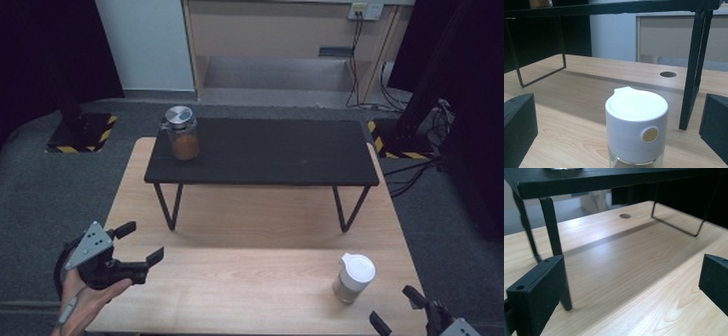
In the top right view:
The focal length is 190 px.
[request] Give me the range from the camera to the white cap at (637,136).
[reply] 19.4cm
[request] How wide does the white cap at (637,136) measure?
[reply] 6.5cm
